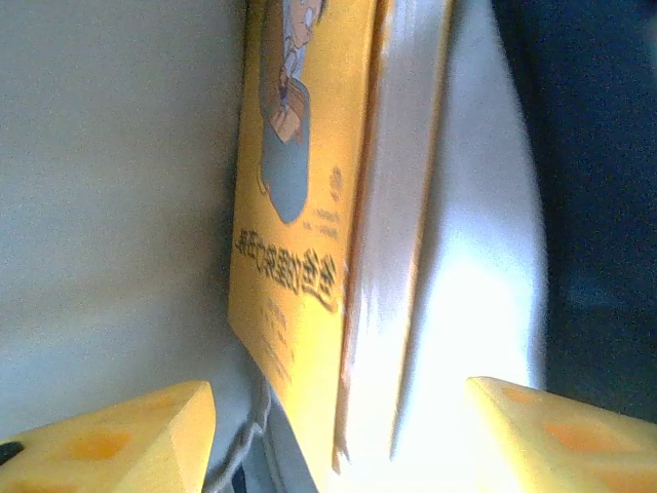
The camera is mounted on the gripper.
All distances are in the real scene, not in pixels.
How far off is pixel x=172, y=414 from pixel x=550, y=396? Answer: around 7.1 cm
Which has the lower depth value, pixel x=106, y=462 or pixel x=207, y=427? Answer: pixel x=106, y=462
distance camera pixel x=550, y=396 Answer: around 7.7 cm
Determine whether pixel x=195, y=421 is positioned at a distance of less than 20 cm from the camera. Reply YES or NO. Answer: YES
Work out how far pixel x=569, y=407 is from pixel x=481, y=408. Answer: around 1.6 cm
Pixel x=569, y=407 — depth? Answer: around 7.3 cm
what is distance of pixel x=481, y=408 to the camera Answer: around 8.1 cm
